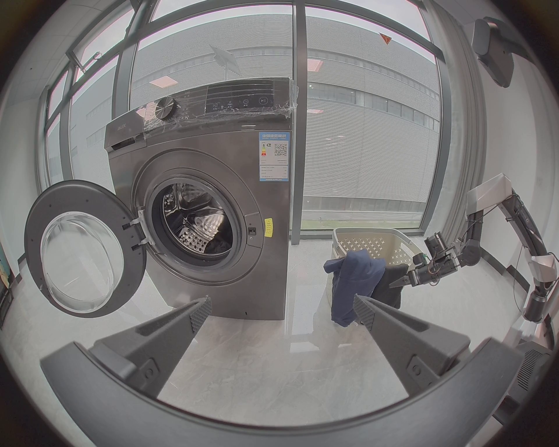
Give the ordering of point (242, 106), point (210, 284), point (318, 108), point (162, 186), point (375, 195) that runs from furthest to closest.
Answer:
point (375, 195), point (318, 108), point (210, 284), point (162, 186), point (242, 106)

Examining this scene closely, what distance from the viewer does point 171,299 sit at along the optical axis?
56.2 cm

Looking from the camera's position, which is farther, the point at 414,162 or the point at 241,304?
the point at 414,162

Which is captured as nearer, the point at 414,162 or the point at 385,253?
the point at 385,253

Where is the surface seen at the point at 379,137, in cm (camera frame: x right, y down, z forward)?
(79.7, -68.0, 96.6)

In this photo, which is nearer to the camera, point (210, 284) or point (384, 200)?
point (210, 284)

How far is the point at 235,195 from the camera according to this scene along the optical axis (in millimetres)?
364

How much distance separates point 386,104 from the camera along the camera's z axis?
2.760 ft

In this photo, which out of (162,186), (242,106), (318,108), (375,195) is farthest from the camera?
(375,195)

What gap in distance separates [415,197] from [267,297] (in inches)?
65.37

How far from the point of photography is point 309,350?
0.477m

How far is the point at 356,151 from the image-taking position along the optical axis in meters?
1.020

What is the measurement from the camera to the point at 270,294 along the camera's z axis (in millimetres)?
509

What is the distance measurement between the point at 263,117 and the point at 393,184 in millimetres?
1371

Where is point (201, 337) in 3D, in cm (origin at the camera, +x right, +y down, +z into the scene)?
(-33.0, 48.6, 50.3)

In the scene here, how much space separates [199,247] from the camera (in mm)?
679

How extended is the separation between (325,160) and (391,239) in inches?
28.01

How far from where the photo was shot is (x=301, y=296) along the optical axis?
73.3cm

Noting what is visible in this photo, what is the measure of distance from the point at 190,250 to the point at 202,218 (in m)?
0.242

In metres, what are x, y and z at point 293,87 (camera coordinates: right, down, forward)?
(0.030, -0.294, 0.258)

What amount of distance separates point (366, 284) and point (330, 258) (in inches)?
23.74

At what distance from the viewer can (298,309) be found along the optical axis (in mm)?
660

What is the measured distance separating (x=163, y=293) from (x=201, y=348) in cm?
29.6
